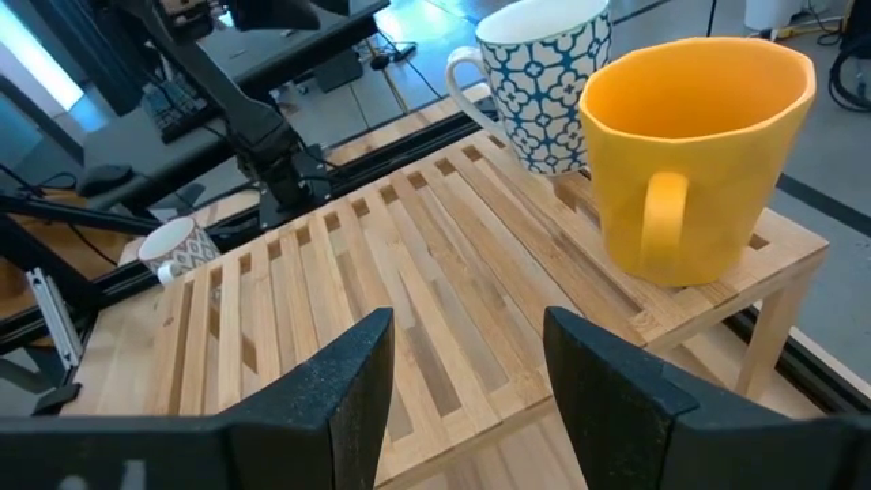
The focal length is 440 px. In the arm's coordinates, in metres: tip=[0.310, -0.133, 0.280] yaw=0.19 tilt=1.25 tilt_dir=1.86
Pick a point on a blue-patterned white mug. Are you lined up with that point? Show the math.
Blue-patterned white mug: at (542, 52)
Where the gripper would land if lowered vertically: below the image
Gap right in the image ≈ 0.055 m
Gap up in the image ≈ 0.200 m
Image right, in the arm's axes = (cos(yaw), sin(yaw)) = (cos(0.19), sin(0.19)) = (0.982, 0.189)
Image up, in the arm's axes = (-sin(yaw), cos(yaw)) = (-0.189, 0.982)
Move = gap right × image right + gap up × image up = 0.055 × (0.982, 0.189) + 0.200 × (-0.189, 0.982) = (0.016, 0.207) m
Goal = tip + move = (0.310, -0.133) + (0.016, 0.207) = (0.326, 0.074) m
Distance to move = √(0.016² + 0.207²) = 0.208 m
Lined up (within 0.02 m)? 0.208 ≥ 0.02, so no
